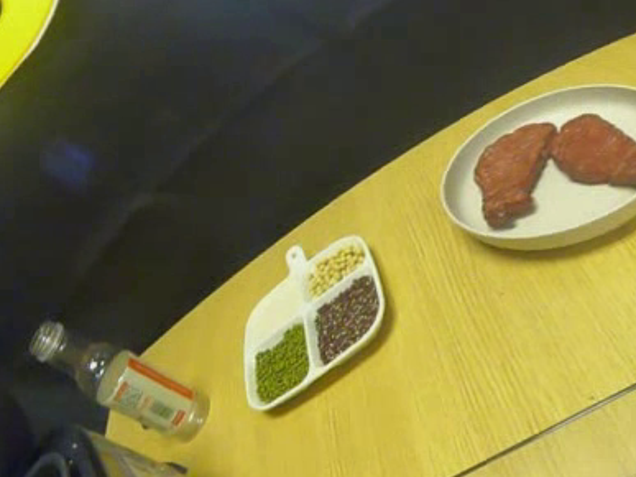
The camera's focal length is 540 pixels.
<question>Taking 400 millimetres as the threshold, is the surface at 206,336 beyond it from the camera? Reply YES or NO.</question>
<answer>YES</answer>
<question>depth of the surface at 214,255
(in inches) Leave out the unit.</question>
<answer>28.0</answer>
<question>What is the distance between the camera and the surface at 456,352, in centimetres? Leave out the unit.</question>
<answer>34.5</answer>
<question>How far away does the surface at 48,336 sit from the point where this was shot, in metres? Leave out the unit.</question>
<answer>0.455</answer>
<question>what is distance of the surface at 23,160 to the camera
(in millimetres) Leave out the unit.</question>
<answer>606</answer>
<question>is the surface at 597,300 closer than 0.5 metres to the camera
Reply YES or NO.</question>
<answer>YES</answer>
